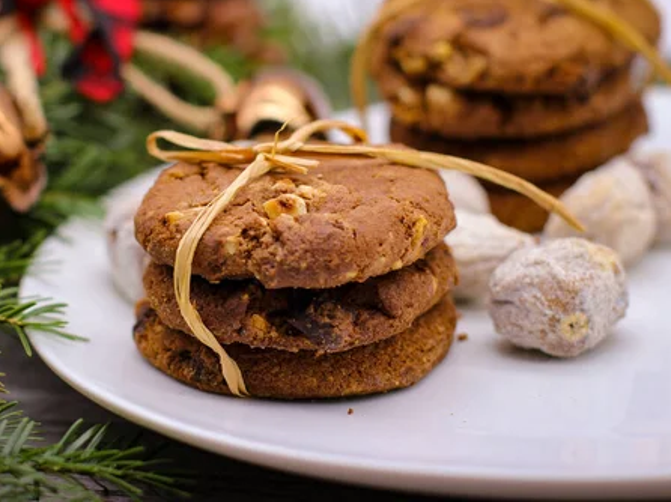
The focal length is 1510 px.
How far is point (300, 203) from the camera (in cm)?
30.1
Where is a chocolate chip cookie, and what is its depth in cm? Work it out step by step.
Position in the image: (303, 365)
Edge pixels: (149, 359), (441, 359)
Size in the image = 441 - 149 = 292 px
Actual size ≈ 5.9 cm
Depth = focal length · actual size / size in the image = 1510 · 5.9 / 292 = 30.5 cm
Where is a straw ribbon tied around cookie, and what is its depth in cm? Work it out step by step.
Position in the image: (297, 163)
Edge pixels: (185, 232), (546, 193)
Size in the image = √((546 - 185)² + (232 - 193)²) = 363 px
Actual size ≈ 7.8 cm
Depth = focal length · actual size / size in the image = 1510 · 7.8 / 363 = 32.4 cm
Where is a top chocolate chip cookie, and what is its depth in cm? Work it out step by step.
Position in the image: (298, 221)
Edge pixels: (136, 224), (455, 218)
Size in the image = √((455 - 136)² + (224 - 218)²) = 319 px
Actual size ≈ 6.3 cm
Depth = focal length · actual size / size in the image = 1510 · 6.3 / 319 = 29.8 cm
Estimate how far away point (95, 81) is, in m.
0.44
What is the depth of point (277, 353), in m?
0.30
